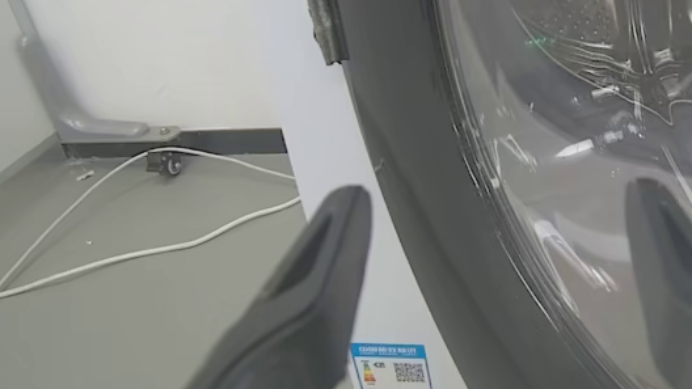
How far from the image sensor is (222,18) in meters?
1.12

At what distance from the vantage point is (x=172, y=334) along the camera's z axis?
90.8 centimetres

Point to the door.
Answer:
(374, 97)

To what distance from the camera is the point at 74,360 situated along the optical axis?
0.91m

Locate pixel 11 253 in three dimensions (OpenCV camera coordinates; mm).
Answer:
(-499, 88, 1149)

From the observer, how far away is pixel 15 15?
121.2cm

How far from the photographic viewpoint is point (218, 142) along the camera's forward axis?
1.27 m

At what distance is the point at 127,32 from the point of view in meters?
1.19

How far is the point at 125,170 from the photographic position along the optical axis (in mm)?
1310

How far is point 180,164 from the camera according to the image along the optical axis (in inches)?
50.02

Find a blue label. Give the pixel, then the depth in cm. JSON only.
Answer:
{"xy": [396, 381], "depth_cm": 61.4}

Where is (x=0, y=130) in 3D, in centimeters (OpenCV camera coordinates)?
(-54.5, -10.7, 120.6)
